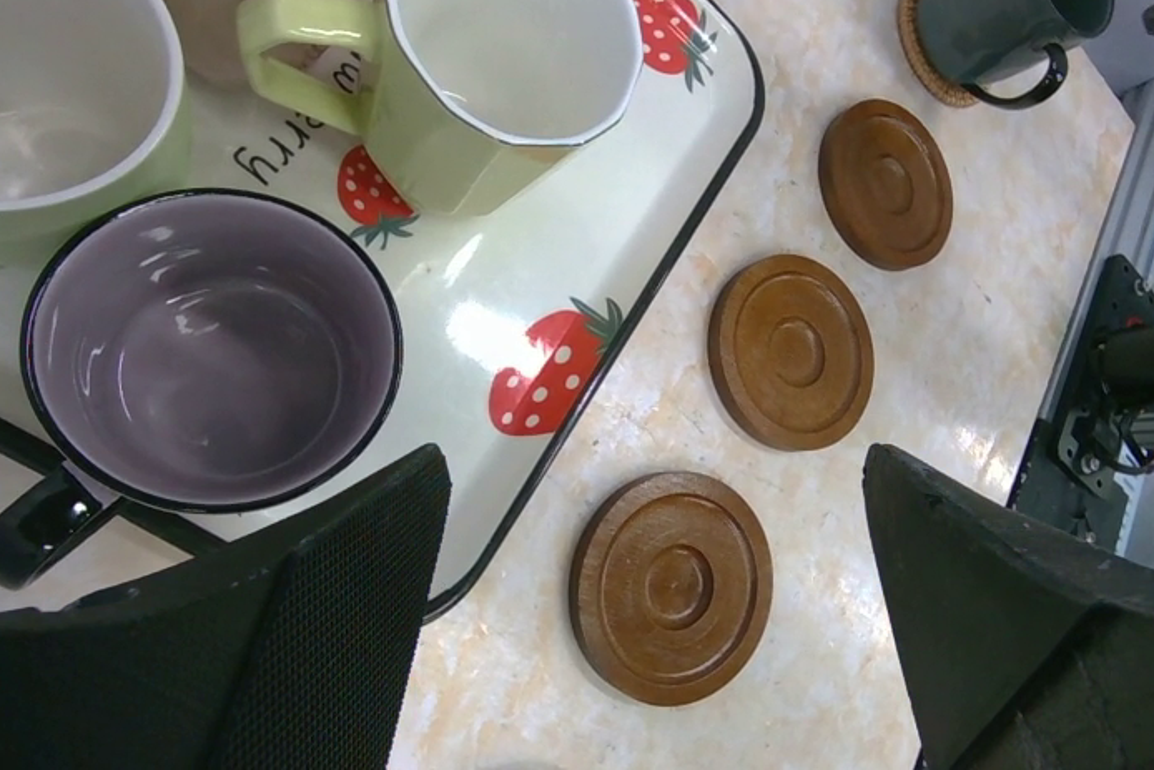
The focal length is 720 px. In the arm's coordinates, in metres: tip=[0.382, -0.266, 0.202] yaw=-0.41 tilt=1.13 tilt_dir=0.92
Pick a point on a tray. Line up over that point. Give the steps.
Tray: at (522, 283)
Going straight down, the gripper lands at: (459, 488)
Gap right in the picture ≈ 0.022 m
Gap up in the picture ≈ 0.093 m
Picture right, in the arm's axes = (cos(yaw), sin(yaw)) = (cos(-0.41), sin(-0.41)) = (0.917, -0.399)
Picture up, in the arm's axes = (-sin(yaw), cos(yaw)) = (0.399, 0.917)
Move = gap right × picture right + gap up × picture up = 0.022 × (0.917, -0.399) + 0.093 × (0.399, 0.917) = (0.057, 0.077) m
Goal = tip + move = (0.382, -0.266) + (0.057, 0.077) = (0.439, -0.189) m
Distance to move = √(0.057² + 0.077²) = 0.096 m
Lined up to begin with (within 0.02 m)? 0.096 ≥ 0.02, so no
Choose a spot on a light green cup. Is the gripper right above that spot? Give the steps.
Light green cup: at (499, 50)
Going straight down, the gripper lands at: (459, 488)
Gap right in the picture ≈ -0.010 m (measured in the arm's xy plane; from this camera angle, the point appears right of the landing spot)
Gap up in the picture ≈ 0.167 m
Picture right, in the arm's axes = (cos(yaw), sin(yaw)) = (cos(-0.41), sin(-0.41)) = (0.917, -0.399)
Picture up, in the arm's axes = (-sin(yaw), cos(yaw)) = (0.399, 0.917)
Move = gap right × picture right + gap up × picture up = -0.010 × (0.917, -0.399) + 0.167 × (0.399, 0.917) = (0.057, 0.157) m
Goal = tip + move = (0.382, -0.266) + (0.057, 0.157) = (0.439, -0.109) m
Distance to move = √(0.057² + 0.157²) = 0.167 m
Lined up (within 0.02 m)? 0.167 ≥ 0.02, so no
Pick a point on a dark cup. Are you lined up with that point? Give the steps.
Dark cup: at (1003, 20)
Going straight down, the gripper lands at: (459, 488)
Gap right in the picture ≈ 0.301 m
Gap up in the picture ≈ 0.291 m
Picture right, in the arm's axes = (cos(yaw), sin(yaw)) = (cos(-0.41), sin(-0.41)) = (0.917, -0.399)
Picture up, in the arm's axes = (-sin(yaw), cos(yaw)) = (0.399, 0.917)
Move = gap right × picture right + gap up × picture up = 0.301 × (0.917, -0.399) + 0.291 × (0.399, 0.917) = (0.392, 0.147) m
Goal = tip + move = (0.382, -0.266) + (0.392, 0.147) = (0.774, -0.119) m
Distance to move = √(0.392² + 0.147²) = 0.419 m
Lined up (within 0.02 m)? 0.419 ≥ 0.02, so no
